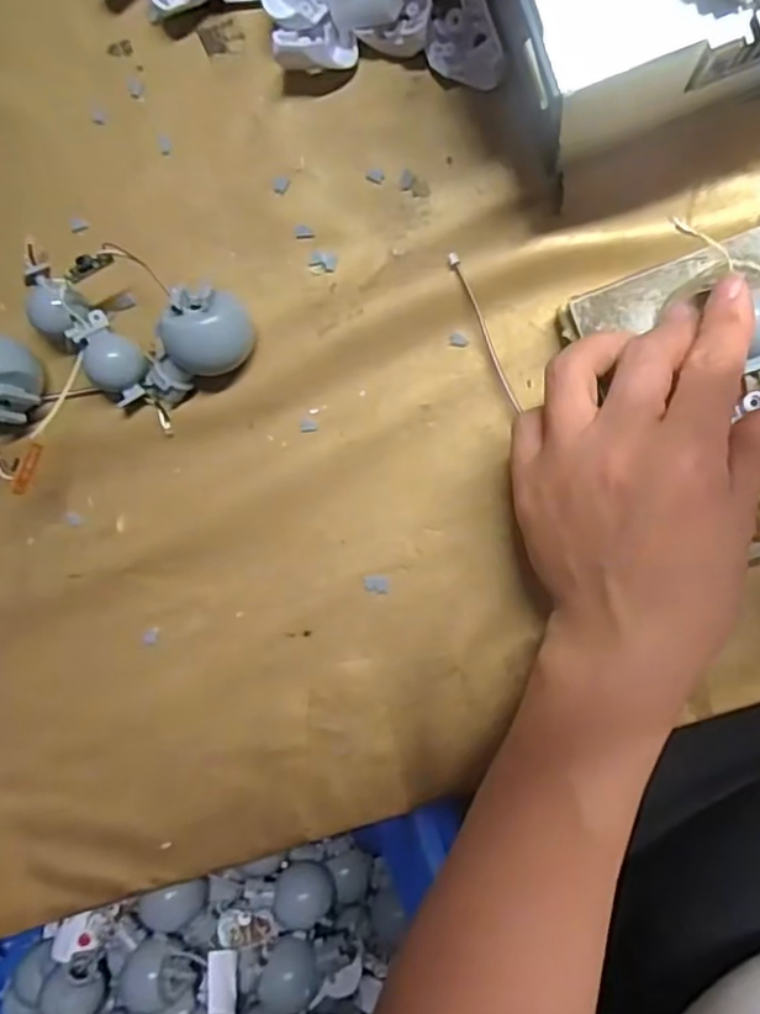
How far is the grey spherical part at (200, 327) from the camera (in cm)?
30.1
